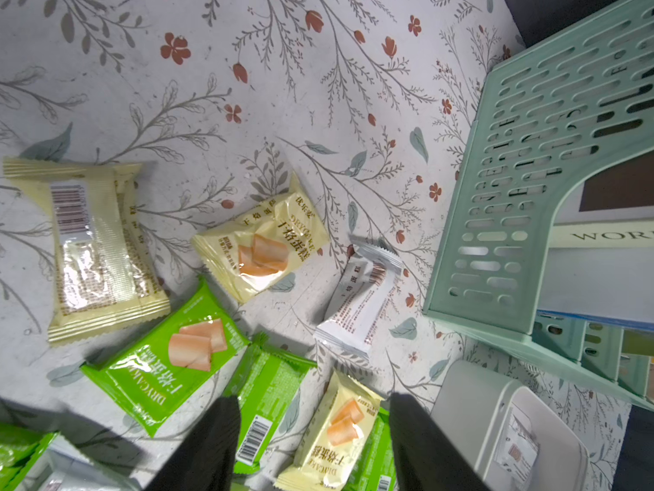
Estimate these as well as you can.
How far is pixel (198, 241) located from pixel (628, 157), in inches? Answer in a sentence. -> The Euclidean distance from pixel (198, 241) to pixel (628, 157) measures 10.8in.
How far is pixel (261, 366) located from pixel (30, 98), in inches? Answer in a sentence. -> The Euclidean distance from pixel (261, 366) to pixel (30, 98) measures 7.2in.
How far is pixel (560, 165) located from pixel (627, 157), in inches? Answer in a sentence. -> The Euclidean distance from pixel (560, 165) to pixel (627, 157) measures 1.4in.
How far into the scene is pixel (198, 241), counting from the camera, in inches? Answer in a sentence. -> Pixel (198, 241) has a depth from the camera of 6.5in.
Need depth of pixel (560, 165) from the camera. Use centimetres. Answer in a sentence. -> Relative to the camera, pixel (560, 165) sits at a depth of 22.8cm.
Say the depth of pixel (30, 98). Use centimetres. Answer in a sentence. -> The estimated depth of pixel (30, 98) from the camera is 13.6cm.
